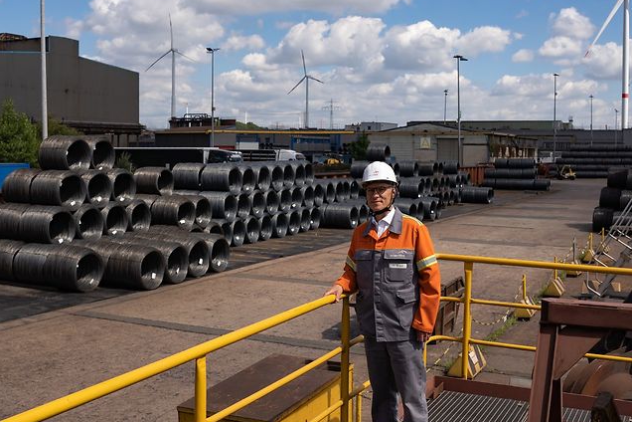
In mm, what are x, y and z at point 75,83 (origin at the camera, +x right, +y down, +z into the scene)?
(-19637, -10451, 57271)

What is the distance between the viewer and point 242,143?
66.3m

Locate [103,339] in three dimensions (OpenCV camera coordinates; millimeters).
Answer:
(-3183, 1929, 10715)

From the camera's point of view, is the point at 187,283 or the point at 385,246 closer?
the point at 385,246

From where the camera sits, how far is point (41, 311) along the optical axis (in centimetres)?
1249

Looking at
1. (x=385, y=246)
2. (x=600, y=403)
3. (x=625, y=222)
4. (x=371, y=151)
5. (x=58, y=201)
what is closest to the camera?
(x=600, y=403)

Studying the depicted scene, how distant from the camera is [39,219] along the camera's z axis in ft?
47.5

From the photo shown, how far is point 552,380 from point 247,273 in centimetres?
1269

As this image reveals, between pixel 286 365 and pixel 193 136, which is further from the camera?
pixel 193 136

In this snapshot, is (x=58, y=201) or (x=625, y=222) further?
(x=625, y=222)

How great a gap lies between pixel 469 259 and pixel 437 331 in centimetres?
405

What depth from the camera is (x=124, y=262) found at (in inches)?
563

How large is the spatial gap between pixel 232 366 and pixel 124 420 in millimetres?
2031

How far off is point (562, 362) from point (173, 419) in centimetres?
474

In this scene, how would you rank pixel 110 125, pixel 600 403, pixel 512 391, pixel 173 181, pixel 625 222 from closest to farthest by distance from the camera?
pixel 600 403, pixel 512 391, pixel 173 181, pixel 625 222, pixel 110 125

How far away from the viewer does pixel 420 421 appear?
179 inches

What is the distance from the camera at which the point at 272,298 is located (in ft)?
44.8

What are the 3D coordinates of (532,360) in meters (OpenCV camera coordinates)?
(2.99, 2.07, 9.55)

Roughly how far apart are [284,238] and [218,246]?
5.66 m

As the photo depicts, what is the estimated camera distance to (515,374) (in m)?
8.97

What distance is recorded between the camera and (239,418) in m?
4.34

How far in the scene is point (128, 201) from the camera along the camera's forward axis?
16482 millimetres

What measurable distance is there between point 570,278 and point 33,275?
11930mm
